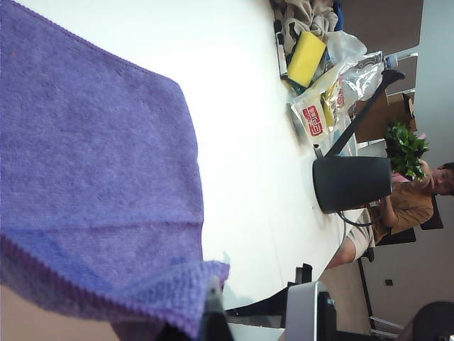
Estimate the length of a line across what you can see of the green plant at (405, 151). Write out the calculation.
Actual size ≈ 18.8 cm
Edges: (403, 175), (408, 129)
Apparent size = √((408 − 403)² + (175 − 129)²) = 46 px
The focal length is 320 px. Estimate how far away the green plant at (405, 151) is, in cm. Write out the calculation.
Depth = focal length × actual size ÷ apparent size = 320 × 18.8 ÷ 46 = 130.8 cm
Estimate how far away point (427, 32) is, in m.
2.799
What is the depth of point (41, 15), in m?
0.240
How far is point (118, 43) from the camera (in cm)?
30.4
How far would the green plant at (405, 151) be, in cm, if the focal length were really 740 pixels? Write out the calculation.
Depth = focal length × actual size ÷ apparent size = 740 × 18.8 ÷ 46 = 302.4 cm
